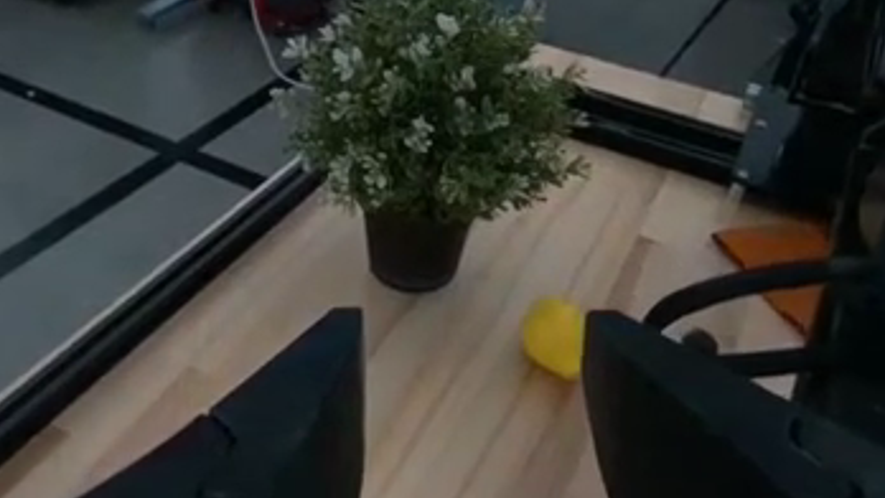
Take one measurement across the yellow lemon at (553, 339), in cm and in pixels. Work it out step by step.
Real span ≈ 5.0 cm
Edge pixels: (553, 298), (553, 374)
Span in the image = 374 - 298 = 76 px
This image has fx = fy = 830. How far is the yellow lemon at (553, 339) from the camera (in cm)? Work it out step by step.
Depth = focal length × real span / span in the image = 830 × 5.0 / 76 = 54.6 cm
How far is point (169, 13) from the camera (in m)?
3.06
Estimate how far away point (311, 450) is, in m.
0.07
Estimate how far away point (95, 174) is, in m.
2.22
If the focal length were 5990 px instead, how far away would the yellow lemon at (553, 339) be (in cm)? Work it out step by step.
Depth = focal length × real span / span in the image = 5990 × 5.0 / 76 = 394.1 cm
